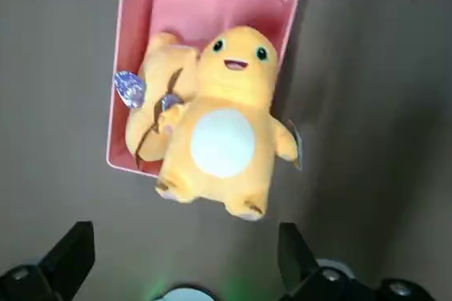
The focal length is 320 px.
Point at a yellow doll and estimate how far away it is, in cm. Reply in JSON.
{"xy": [226, 141], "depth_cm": 36.8}
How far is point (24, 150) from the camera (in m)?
0.660
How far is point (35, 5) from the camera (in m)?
0.564
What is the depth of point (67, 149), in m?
0.645
